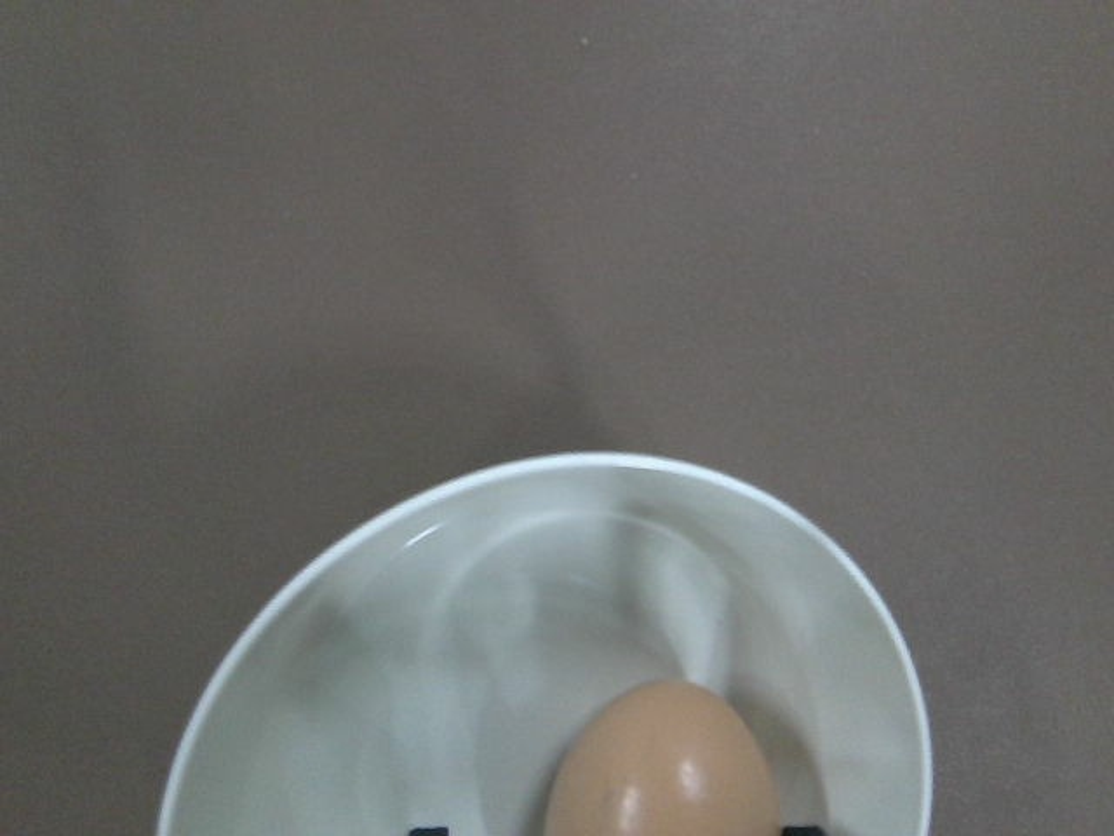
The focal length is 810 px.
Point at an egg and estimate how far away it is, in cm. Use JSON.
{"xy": [667, 765], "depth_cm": 14.8}
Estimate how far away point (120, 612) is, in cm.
17.2
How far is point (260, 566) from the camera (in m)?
0.17
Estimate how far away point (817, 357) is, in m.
0.18
